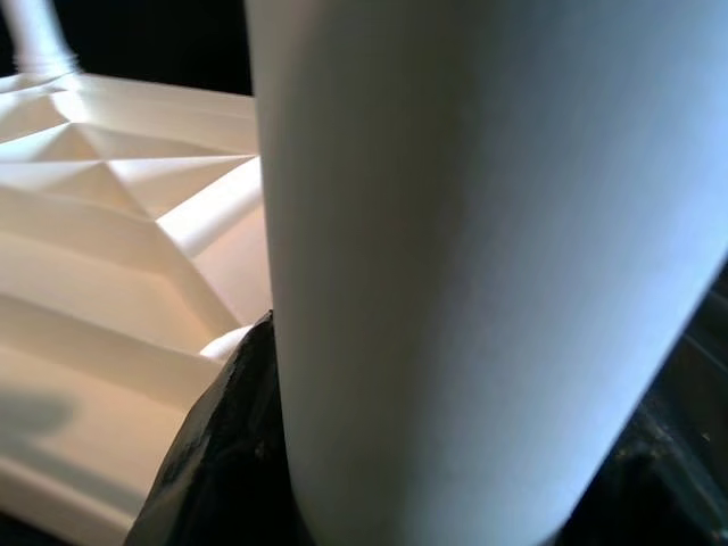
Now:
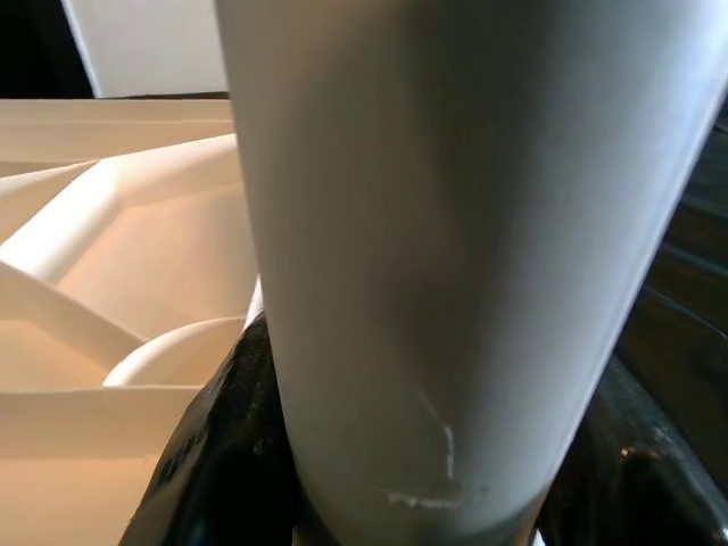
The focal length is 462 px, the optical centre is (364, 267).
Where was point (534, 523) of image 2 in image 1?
out of view
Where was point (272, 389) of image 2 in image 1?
on the gripper
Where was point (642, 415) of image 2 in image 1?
on the gripper
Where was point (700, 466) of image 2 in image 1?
on the gripper
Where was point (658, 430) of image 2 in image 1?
on the gripper
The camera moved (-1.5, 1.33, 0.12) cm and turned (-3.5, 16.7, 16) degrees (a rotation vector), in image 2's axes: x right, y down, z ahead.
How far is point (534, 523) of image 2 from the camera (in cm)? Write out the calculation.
In image 1: out of view, so can't triangulate
Depth by eye ≈ 6.3 cm
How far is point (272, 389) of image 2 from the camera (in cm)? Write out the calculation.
In image 1: it moves with the camera, so can't triangulate
Depth by eye ≈ 6.2 cm
